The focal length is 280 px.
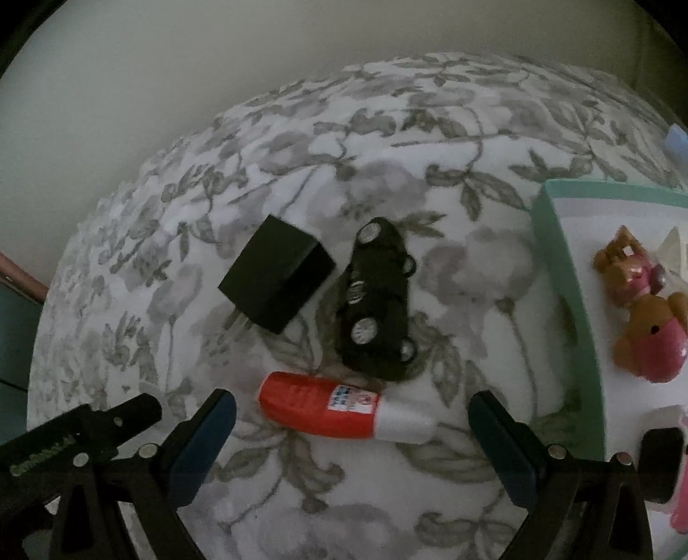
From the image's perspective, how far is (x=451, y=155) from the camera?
16.5cm

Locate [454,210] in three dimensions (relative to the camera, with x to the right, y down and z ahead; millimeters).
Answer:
(64, -42, 154)

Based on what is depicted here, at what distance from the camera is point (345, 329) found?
0.110 metres

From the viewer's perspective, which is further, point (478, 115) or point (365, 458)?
point (478, 115)

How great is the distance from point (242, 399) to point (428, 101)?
280 mm

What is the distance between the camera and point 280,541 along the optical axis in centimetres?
9.4

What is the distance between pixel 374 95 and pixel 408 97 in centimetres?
3.7

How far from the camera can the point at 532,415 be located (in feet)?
0.307

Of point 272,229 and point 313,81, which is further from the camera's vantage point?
point 313,81

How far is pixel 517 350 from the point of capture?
0.109 metres

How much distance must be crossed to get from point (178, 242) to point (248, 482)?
19.8cm

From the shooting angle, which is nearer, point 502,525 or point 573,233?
point 502,525

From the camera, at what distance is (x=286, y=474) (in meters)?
0.112

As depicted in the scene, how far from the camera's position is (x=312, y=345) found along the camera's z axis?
0.140 metres

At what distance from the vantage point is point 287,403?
10.8cm

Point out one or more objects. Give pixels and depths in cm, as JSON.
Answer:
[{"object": "red glue stick", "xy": [326, 405], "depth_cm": 10.4}, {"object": "black wall charger", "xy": [276, 280], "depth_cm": 13.3}, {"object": "black toy car", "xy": [381, 302], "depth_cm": 11.2}, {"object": "mint-rimmed tray", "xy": [568, 280], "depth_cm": 9.5}]

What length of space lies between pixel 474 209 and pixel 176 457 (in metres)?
0.181

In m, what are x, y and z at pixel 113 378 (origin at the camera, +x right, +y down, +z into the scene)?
(-0.214, 0.083, 0.180)
